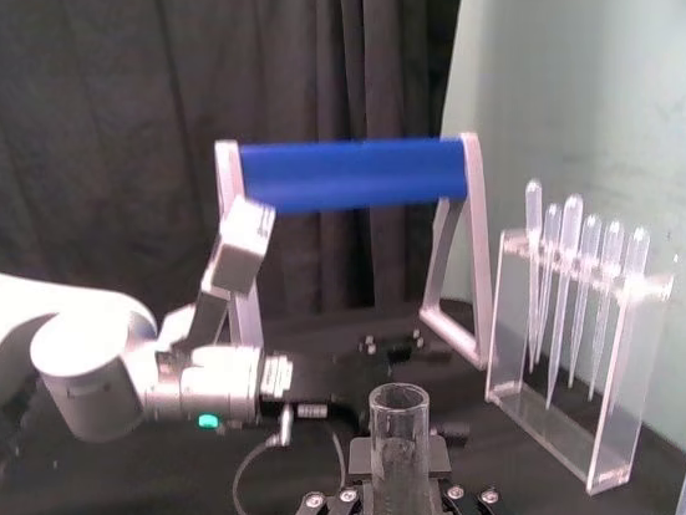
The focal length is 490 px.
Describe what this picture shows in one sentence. A white robot arm stands on a dark surface near a clear rack of plastic pipettes and a frame with a blue bar, with a transparent tube in the foreground and a dark curtain behind.
Depth ordering question: the point at [156, 284] in front of the point at [74, 455] relative to the camera? Return a boolean. False
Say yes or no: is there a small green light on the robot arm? Yes, a small green light is visible on the arm.
which of the tube near [400, 453] and the point at [528, 496] does the camera see from farther away point at [528, 496]
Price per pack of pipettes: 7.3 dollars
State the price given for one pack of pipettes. The price given is 7.3 dollars per pack.
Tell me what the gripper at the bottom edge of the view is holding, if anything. It appears to be holding a clear, open-topped cylindrical tube.
